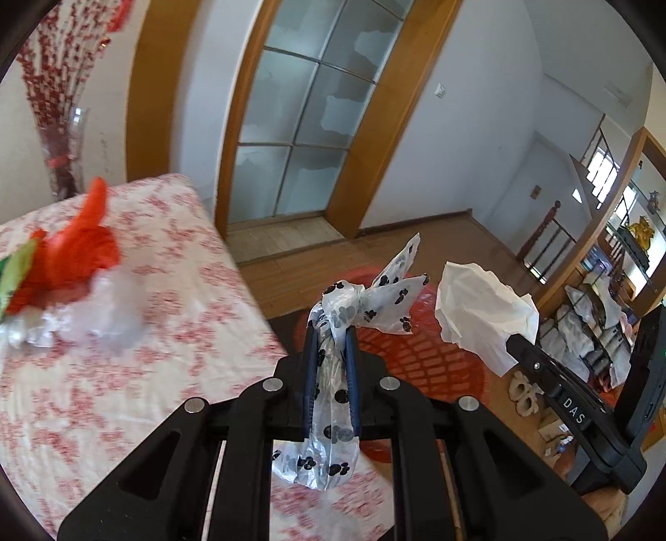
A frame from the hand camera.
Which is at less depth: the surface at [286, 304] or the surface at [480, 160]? The surface at [286, 304]
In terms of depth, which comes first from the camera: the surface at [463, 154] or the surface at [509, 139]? The surface at [463, 154]
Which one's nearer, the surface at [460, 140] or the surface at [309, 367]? The surface at [309, 367]
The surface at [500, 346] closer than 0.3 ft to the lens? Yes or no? No
